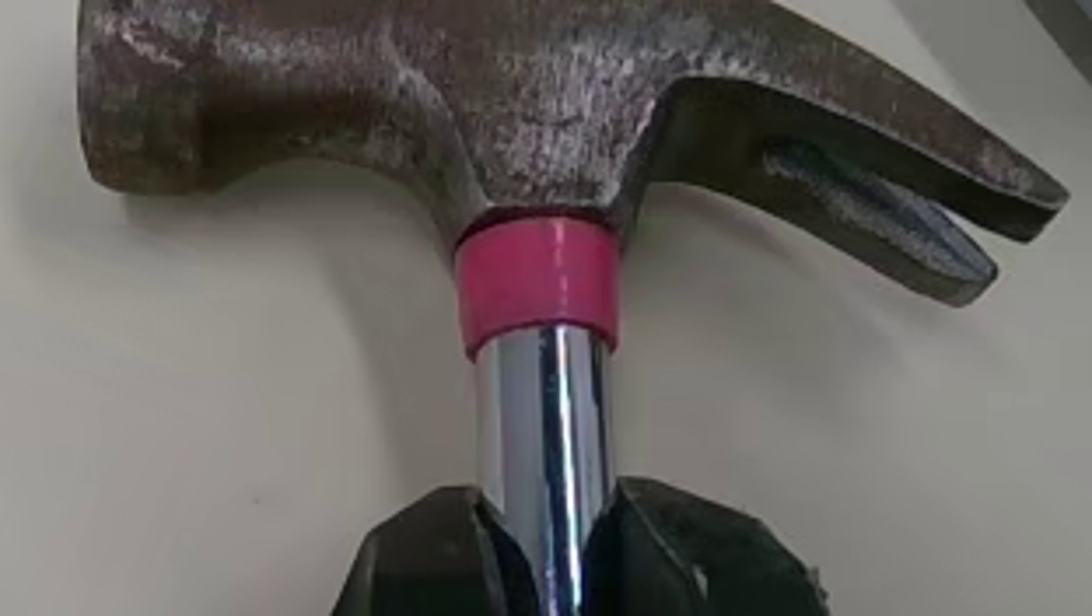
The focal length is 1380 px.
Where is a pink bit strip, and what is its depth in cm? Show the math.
Pixel: (533, 271)
Edge pixels: (461, 290), (618, 277)
Size in pixels = sqrt((618 - 461)^2 + (290 - 277)^2) = 158 px
Physical size ≈ 1.2 cm
Depth = focal length * physical size / size in pixels = 1380 * 1.2 / 158 = 10.5 cm
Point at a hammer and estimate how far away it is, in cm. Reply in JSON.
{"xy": [516, 75], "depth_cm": 10.4}
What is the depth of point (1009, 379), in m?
0.12
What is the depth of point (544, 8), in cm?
10.5
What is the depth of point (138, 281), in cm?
11.6
